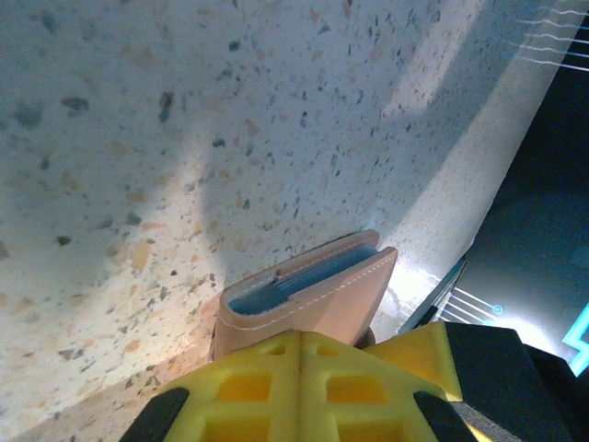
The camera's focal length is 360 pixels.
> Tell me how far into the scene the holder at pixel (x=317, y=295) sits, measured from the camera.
About 96 millimetres.
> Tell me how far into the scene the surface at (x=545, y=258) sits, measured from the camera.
About 623 millimetres.
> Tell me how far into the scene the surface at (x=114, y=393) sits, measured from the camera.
About 69 millimetres.
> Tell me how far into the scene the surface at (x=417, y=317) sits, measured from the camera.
About 443 millimetres.
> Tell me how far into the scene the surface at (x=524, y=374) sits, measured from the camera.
About 116 millimetres.
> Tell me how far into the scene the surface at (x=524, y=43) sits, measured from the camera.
About 240 millimetres.
